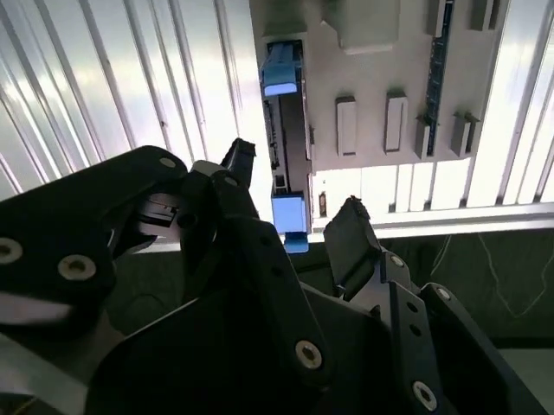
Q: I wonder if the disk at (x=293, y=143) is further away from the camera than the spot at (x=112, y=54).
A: No
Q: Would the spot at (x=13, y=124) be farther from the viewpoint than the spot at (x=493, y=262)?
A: No
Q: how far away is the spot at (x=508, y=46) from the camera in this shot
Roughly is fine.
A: 30 cm
